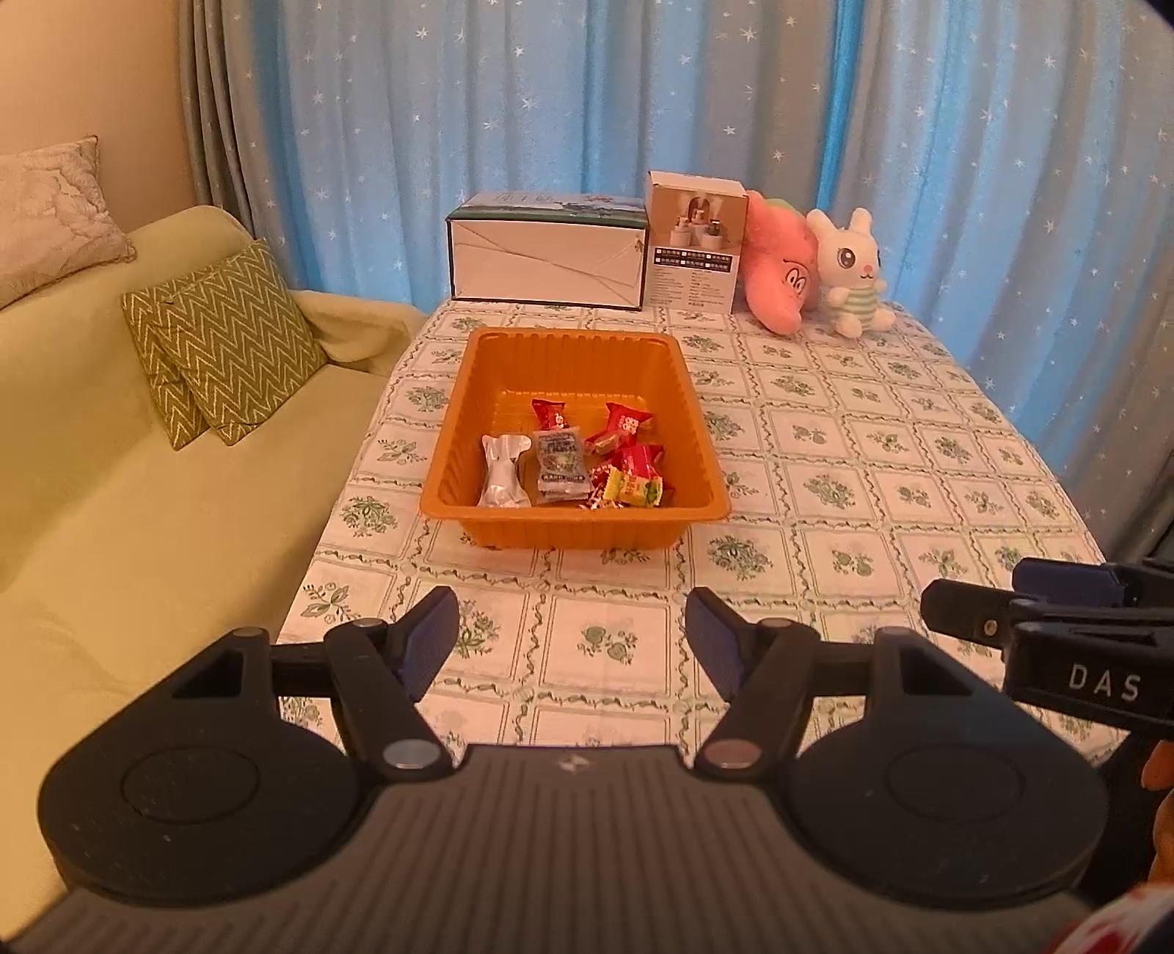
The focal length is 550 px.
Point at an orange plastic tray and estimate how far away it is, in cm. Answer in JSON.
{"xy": [456, 439], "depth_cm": 43.2}
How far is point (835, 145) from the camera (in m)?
0.76
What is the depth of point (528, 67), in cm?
84.5
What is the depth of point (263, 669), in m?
0.07
